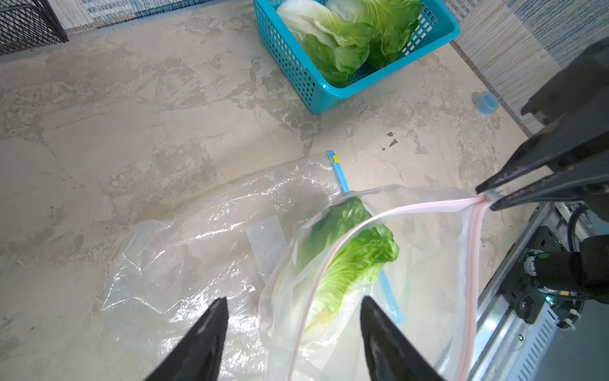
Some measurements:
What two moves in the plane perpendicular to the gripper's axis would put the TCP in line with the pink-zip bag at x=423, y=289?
Right: 21.6 centimetres; down: 21.7 centimetres.
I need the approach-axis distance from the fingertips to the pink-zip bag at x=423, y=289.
About 18.1 centimetres.
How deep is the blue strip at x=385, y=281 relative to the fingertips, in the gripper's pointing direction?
About 17.6 centimetres.
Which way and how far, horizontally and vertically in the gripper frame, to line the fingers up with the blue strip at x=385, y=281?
Right: 14.6 centimetres; down: 19.4 centimetres.
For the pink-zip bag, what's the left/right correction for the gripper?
Right: 21.6 centimetres.
